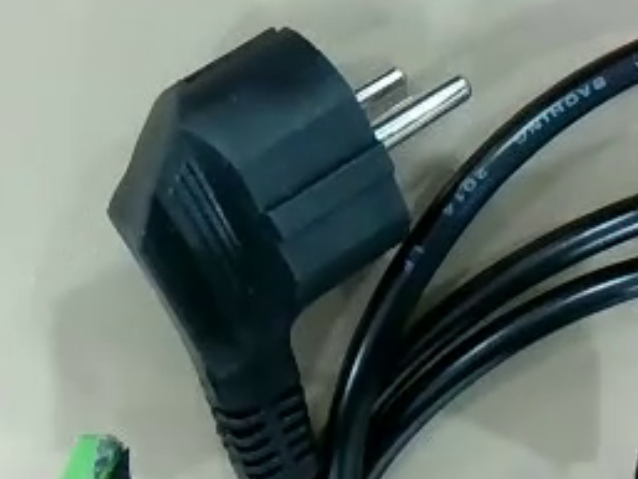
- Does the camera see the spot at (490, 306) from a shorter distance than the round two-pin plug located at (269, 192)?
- No.
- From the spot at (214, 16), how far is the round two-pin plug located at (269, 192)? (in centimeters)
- 4.1 centimeters.
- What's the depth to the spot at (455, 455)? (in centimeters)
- 16.4 centimeters.
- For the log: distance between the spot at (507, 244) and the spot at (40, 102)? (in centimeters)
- 8.4 centimeters.
